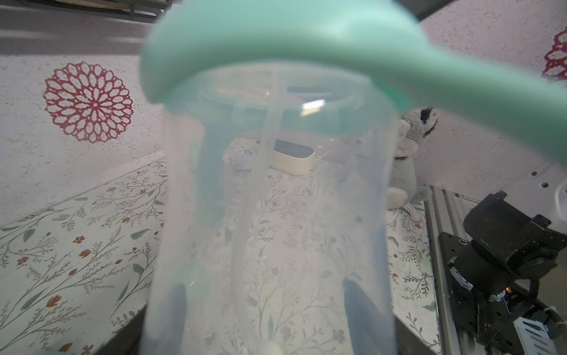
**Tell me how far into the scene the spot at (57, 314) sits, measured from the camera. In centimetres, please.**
It's roughly 26.7 centimetres from the lens.

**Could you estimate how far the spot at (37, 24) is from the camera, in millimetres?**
I'd say 361 millimetres.

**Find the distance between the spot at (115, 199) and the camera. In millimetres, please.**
Somewhere near 453 millimetres.

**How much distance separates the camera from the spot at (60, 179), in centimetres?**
45.3 centimetres.

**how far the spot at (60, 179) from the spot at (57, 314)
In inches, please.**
It comes to 12.4 inches.

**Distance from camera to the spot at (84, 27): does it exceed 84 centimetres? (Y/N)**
N

